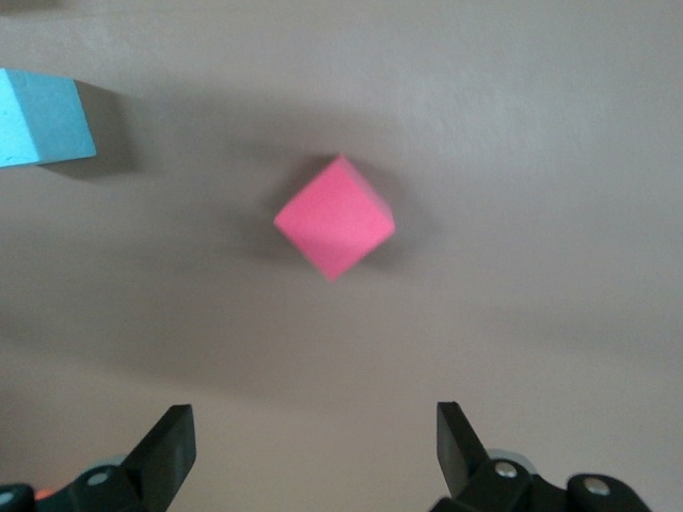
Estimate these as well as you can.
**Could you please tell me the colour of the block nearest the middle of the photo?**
It is bright pink.

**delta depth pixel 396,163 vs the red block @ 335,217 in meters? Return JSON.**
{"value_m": 0.050}

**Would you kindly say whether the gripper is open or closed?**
The gripper is open.

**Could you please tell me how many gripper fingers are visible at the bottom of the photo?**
There are two gripper fingers visible.

